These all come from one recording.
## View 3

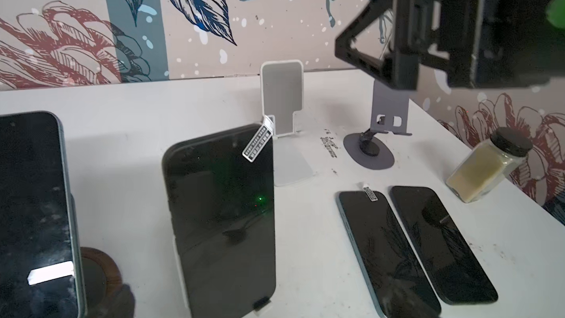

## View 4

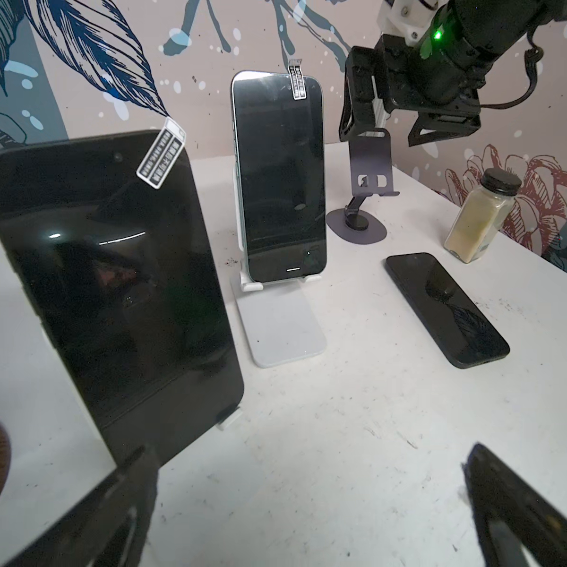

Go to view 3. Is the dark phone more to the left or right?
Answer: right
